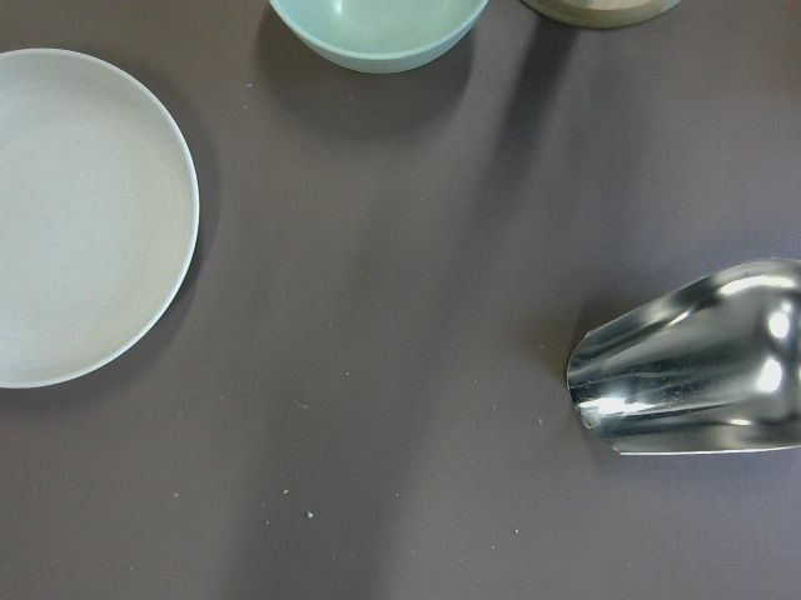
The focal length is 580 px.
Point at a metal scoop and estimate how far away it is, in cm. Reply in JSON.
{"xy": [701, 364], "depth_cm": 32.1}
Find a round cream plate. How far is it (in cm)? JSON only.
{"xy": [75, 211], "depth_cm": 35.6}
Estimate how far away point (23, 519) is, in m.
0.340
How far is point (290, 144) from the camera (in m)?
0.359
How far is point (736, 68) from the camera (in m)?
0.355
